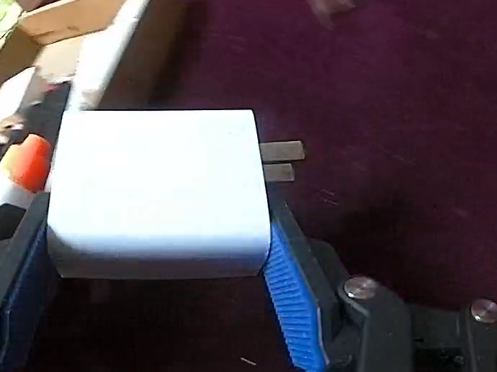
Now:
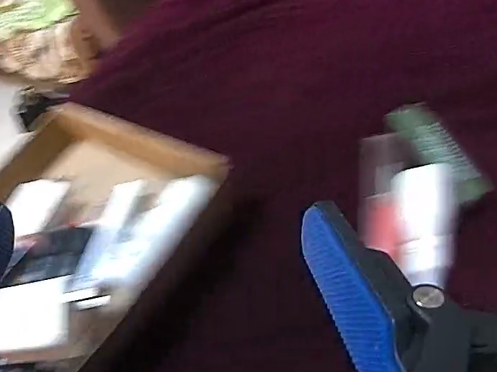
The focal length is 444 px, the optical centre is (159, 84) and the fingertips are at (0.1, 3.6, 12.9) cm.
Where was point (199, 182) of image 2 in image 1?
out of view
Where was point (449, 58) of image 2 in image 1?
out of view
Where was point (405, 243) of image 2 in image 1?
out of view
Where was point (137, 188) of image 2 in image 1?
[96, 36]
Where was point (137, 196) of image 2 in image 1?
[96, 38]
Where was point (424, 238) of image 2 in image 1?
out of view
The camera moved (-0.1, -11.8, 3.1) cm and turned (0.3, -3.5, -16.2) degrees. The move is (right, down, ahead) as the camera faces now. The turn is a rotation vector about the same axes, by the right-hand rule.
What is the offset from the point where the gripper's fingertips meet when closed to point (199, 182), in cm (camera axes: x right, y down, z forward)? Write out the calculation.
Same point in image 1: out of view, so can't triangulate
Estimated depth ≈ 26.8 cm
Right of the camera = (x - centre x) * depth / focal length = (199 - 159) * 26.8 / 444 = 2.4 cm
Down from the camera = (y - centre y) * depth / focal length = (182 - 84) * 26.8 / 444 = 5.9 cm
Offset = (right, down, depth) - fingertips = (2.4, 5.9, 26.8) - (0.1, 3.6, 12.9) = (2.3, 2.3, 13.9) cm
Between the fingers? no
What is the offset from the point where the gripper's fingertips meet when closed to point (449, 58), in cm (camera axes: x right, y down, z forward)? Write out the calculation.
Same point in image 1: out of view, so can't triangulate
Estimated depth ≈ 26.6 cm
Right of the camera ≈ 20.7 cm
Down from the camera ≈ -1.9 cm
Offset = (right, down, depth) - fingertips = (20.7, -1.9, 26.6) - (0.1, 3.6, 12.9) = (20.6, -5.5, 13.7) cm
Between the fingers? no
